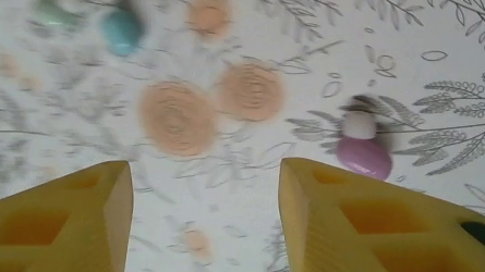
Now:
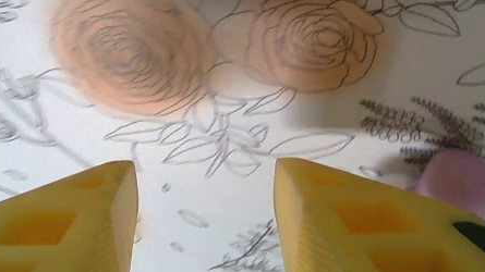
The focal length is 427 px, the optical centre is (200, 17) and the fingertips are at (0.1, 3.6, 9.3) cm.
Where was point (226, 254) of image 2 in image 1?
[264, 260]
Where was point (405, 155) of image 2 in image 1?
[324, 148]
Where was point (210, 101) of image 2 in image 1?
[218, 138]
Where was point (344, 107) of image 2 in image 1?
[280, 125]
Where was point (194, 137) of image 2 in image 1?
[218, 165]
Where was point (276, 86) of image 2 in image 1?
[244, 121]
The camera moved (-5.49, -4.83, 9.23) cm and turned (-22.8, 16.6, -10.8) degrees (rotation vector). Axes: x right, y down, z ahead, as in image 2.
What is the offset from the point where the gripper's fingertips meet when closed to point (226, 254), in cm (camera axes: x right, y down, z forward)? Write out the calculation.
Match in image 1: (264, 260)
Lens distortion: small
Corrected for the turn = (264, 260) rotated by (22.8, -16.6, 10.8) degrees = (112, 65)
Disparity in y = 65 − 254 = -189 px
Pixels from centre = 65 − 17 = 48 px
Depth = (focal length × move down − pixels from centre × move ahead) / disparity = (427 × (-4.83) − 48 × 9.23) / (-189) = (-2062.41 − 443.04) / (-189) = -2505.45 / (-189) = 13.3 cm
Right of the camera = (x − centre x) × depth / focal length = (226 − 200) × 13.3 / 427 = 0.8 cm
Down from the camera = (y − centre y) × depth / focal length = (254 − 17) × 13.3 / 427 = 7.4 cm
From the fingertips = (right, down, depth) − fingertips = (0.8, 7.4, 13.3) − (0.1, 3.6, 9.3) = (0.7, 3.8, 4.0) cm
Between the fingers? no
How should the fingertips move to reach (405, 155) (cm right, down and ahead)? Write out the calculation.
Match in image 1: (324, 148)
Lens distortion: small
Corrected for the turn = (324, 148) rotated by (22.8, -16.6, 10.8) degrees = (185, -20)
Disparity in x = 185 − 405 = -220 px
Pixels from centre = 185 − 200 = -15 px
Depth = (focal length × move right − pixels from centre × move ahead) / disparity = (427 × (-5.49) − (-15) × 9.23) / (-220) = (-2344.23 − (-138.45)) / (-220) = -2205.78 / (-220) = 10.0 cm
Right of the camera = (x − centre x) × depth / focal length = (405 − 200) × 10.0 / 427 = 4.8 cm
Down from the camera = (y − centre y) × depth / focal length = (155 − 17) × 10.0 / 427 = 3.2 cm
From the fingertips = (right, down, depth) − fingertips = (4.8, 3.2, 10.0) − (0.1, 3.6, 9.3) = (4.7, -0.4, 0.7) cm
Between the fingers? maybe
